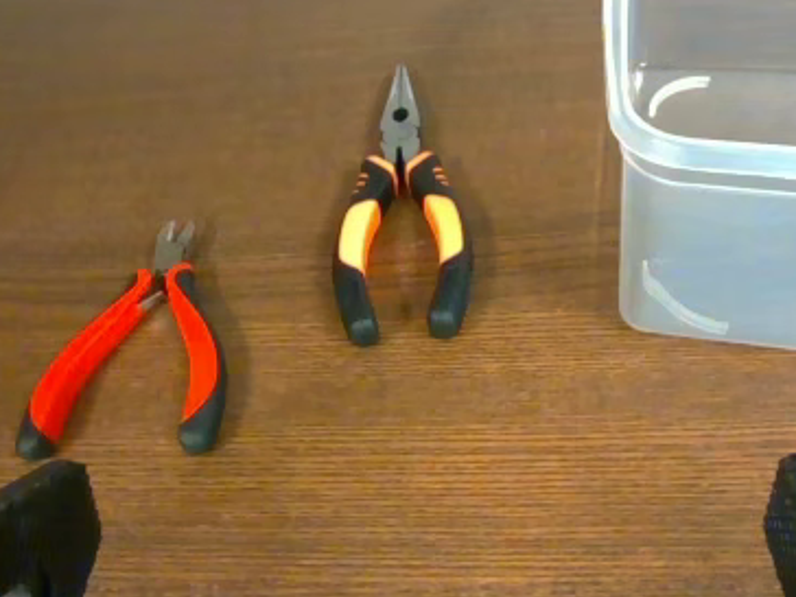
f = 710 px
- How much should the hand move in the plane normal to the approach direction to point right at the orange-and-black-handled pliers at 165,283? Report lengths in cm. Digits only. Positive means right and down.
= -11.0, 6.8
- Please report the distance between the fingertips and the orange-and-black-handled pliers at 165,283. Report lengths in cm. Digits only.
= 22.1
